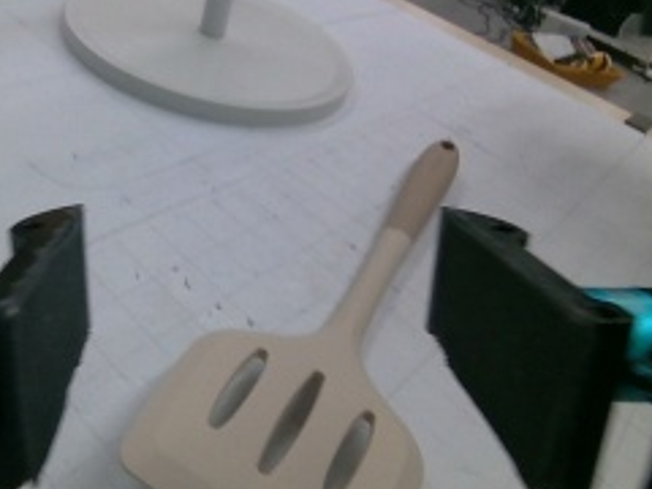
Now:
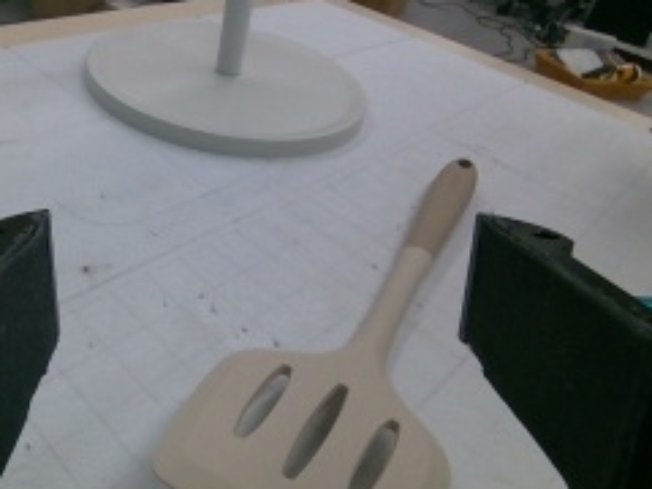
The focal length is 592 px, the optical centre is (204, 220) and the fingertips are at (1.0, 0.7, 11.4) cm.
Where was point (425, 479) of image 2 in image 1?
[399, 475]
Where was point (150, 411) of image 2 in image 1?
[118, 390]
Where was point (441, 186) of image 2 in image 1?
[423, 167]
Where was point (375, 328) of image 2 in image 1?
[352, 311]
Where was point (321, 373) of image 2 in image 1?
[298, 358]
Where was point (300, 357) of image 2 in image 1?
[275, 340]
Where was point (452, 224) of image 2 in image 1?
[432, 207]
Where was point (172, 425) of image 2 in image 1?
[141, 408]
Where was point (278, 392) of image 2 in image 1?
[253, 377]
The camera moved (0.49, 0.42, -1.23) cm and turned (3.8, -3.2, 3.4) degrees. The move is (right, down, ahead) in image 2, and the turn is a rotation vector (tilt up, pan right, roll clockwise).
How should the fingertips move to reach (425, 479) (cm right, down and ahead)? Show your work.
In image 1: (399, 475)
Lens distortion: small
Without the rotation = (399, 475) rotated by (-3.8, 3.2, -3.4) degrees = (460, 515)
Parallax in y = 515 - 479 = 36 px
Pixels from centre = 515 - 220 = 295 px
Depth = (focal length * move down - pixels from centre * move ahead) / parallax = (592 * 0.42 - 295 * (-1.23)) / 36 = (248.64 - (-362.85)) / 36 = 611.49 / 36 = 17.0 cm
Right of the camera = (x - centre x) * depth / focal length = (425 - 204) * 17.0 / 592 = 6.3 cm
Down from the camera = (y - centre y) * depth / focal length = (479 - 220) * 17.0 / 592 = 7.4 cm
From the fingertips = (right, down, depth) - fingertips = (6.3, 7.4, 17.0) - (1.0, 0.7, 11.4) = (5.3, 6.7, 5.6) cm
Between the fingers? no
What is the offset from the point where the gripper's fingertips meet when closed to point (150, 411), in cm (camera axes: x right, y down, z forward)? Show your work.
In image 1: (118, 390)
Lens distortion: small
Without the rotation = (118, 390) rotated by (-3.8, 3.2, -3.4) degrees = (162, 436)
Parallax in y = 436 - 411 = 25 px
Pixels from centre = 436 - 220 = 216 px
Depth = (focal length * move down - pixels from centre * move ahead) / parallax = (592 * 0.42 - 216 * (-1.23)) / 25 = (248.64 - (-265.68)) / 25 = 514.32 / 25 = 20.6 cm
Right of the camera = (x - centre x) * depth / focal length = (150 - 204) * 20.6 / 592 = -1.9 cm
Down from the camera = (y - centre y) * depth / focal length = (411 - 220) * 20.6 / 592 = 6.6 cm
From the fingertips = (right, down, depth) - fingertips = (-1.9, 6.6, 20.6) - (1.0, 0.7, 11.4) = (-2.9, 5.9, 9.2) cm
Between the fingers? no
